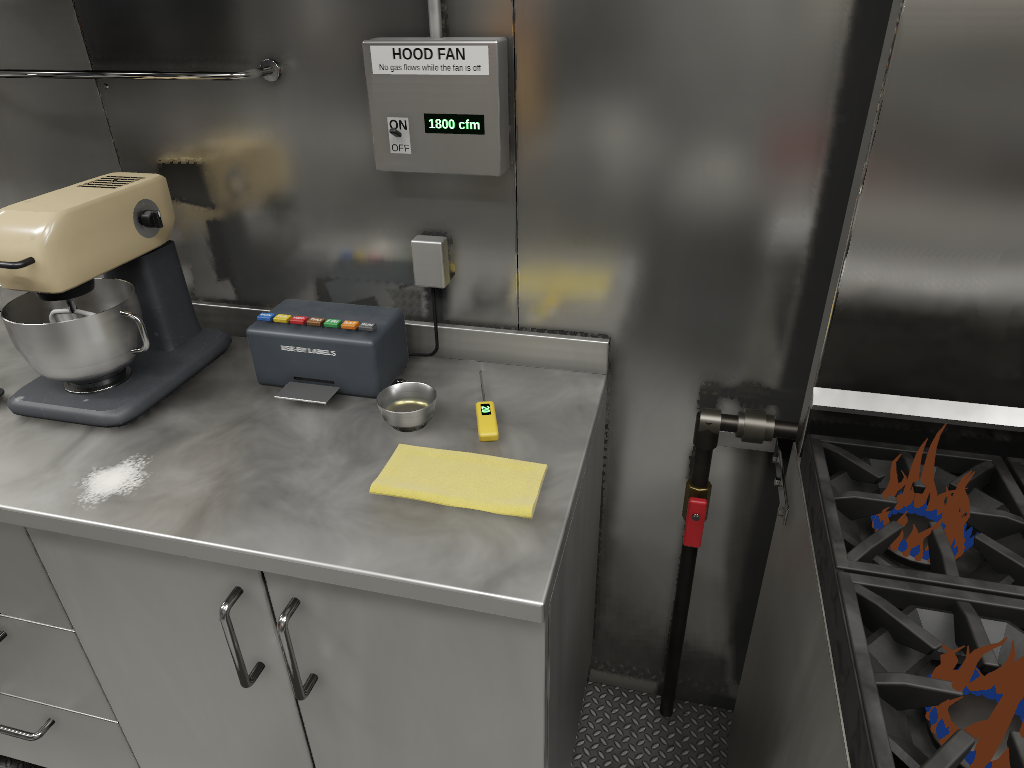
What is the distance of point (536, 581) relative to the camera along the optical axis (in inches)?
34.09

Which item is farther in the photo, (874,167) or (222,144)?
(222,144)

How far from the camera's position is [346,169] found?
125.8 centimetres

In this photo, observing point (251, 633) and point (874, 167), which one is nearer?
point (874, 167)

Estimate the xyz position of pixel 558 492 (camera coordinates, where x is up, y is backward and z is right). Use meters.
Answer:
(-0.158, -1.016, 0.068)

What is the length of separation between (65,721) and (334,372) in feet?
2.85

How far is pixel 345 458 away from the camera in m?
1.10

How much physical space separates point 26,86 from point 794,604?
163.6cm

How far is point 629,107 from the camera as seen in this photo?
1.09 m

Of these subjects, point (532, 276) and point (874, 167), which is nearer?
point (874, 167)

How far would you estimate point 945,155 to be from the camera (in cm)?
86.7

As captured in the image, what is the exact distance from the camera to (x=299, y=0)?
1134 millimetres

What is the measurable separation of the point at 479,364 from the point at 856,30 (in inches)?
31.73

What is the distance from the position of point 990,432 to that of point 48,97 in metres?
1.73

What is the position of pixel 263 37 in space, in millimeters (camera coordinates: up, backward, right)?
(584, -1178, -419)

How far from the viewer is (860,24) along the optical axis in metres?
0.96

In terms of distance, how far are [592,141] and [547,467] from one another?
0.53 metres

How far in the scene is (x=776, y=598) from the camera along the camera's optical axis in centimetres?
115.8

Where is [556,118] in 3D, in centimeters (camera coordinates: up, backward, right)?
(42.7, -112.5, 7.2)

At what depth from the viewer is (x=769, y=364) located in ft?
4.07

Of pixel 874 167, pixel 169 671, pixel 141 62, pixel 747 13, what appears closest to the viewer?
pixel 874 167

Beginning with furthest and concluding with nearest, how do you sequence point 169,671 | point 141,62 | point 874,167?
point 141,62
point 169,671
point 874,167

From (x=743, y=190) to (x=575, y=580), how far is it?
0.68 metres
